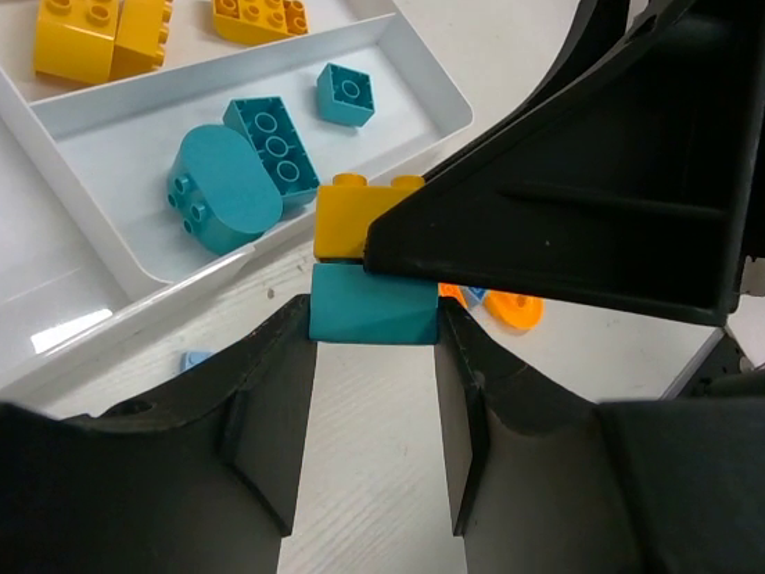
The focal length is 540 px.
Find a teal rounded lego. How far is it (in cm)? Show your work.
Pixel: (222, 189)
Endpoints: (186, 135), (250, 240)
Span in the image = √((250 - 186)² + (240 - 135)²) = 123 px
True span ≈ 6.1 cm
Depth = focal length × true span / span in the image = 540 × 6.1 / 123 = 26.8 cm
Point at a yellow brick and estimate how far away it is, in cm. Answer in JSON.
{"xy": [76, 20], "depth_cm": 25.0}
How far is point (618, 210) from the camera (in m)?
0.12
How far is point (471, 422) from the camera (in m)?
0.08
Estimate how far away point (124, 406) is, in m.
0.08
